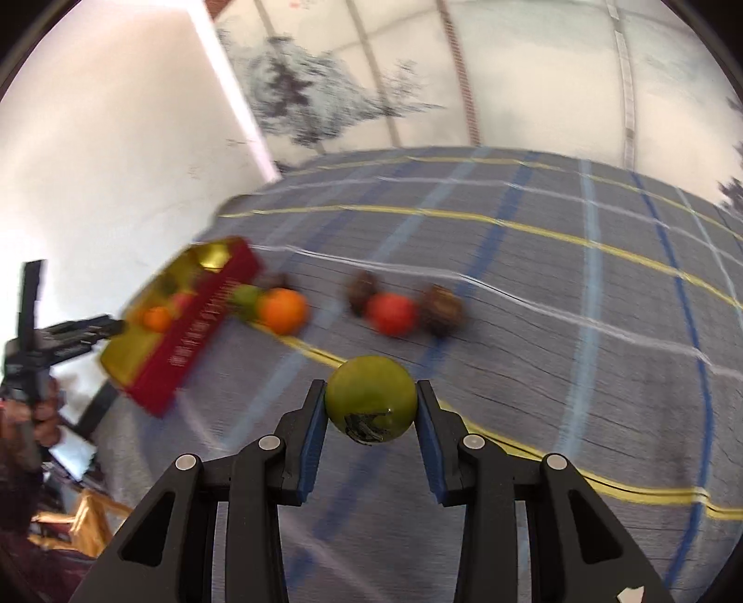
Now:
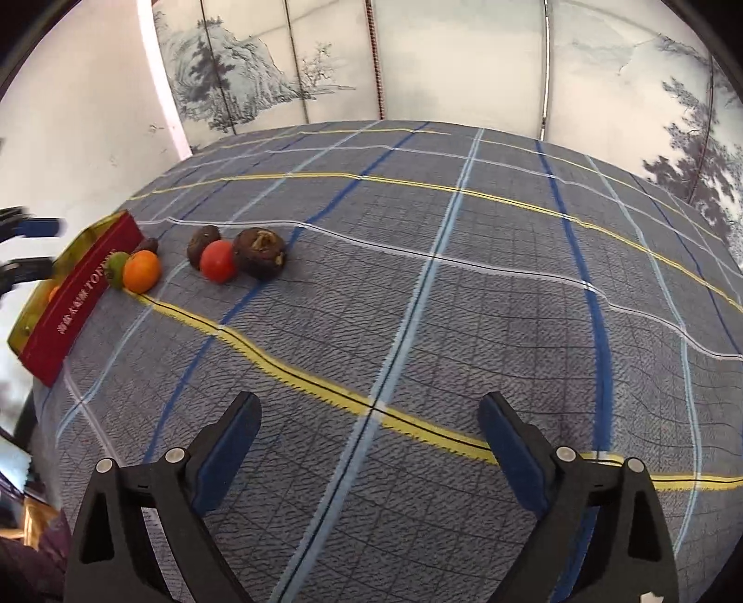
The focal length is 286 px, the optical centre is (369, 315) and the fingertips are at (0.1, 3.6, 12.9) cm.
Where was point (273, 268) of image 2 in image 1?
[451, 327]
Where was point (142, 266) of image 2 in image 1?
[287, 307]
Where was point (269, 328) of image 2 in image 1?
[463, 393]
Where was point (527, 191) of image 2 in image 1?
[642, 242]
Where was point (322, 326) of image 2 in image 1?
[512, 392]
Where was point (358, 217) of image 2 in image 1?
[513, 272]
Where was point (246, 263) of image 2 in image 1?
[426, 321]
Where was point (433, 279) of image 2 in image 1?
[591, 346]
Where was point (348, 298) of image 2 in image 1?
[526, 363]
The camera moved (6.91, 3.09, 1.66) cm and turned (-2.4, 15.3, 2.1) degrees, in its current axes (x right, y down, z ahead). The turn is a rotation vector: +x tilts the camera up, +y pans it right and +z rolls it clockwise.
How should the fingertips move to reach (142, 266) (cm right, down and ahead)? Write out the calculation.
In image 1: (287, 307)
Lens distortion: too large to triangulate
Depth ~ 18.9 cm
Right of the camera ~ -19.7 cm
Down from the camera ~ -4.2 cm
Offset = (right, down, depth) - fingertips = (-19.7, -4.2, 18.9) - (0.1, 3.6, 12.9) = (-19.8, -7.8, 6.0) cm
Between the fingers? no
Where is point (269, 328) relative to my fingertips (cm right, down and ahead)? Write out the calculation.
In image 1: (463, 393)
Lens distortion: too large to triangulate
Depth ~ 15.8 cm
Right of the camera ~ -5.8 cm
Down from the camera ~ 0.8 cm
Offset = (right, down, depth) - fingertips = (-5.8, 0.8, 15.8) - (0.1, 3.6, 12.9) = (-5.9, -2.8, 2.9) cm
Between the fingers? no
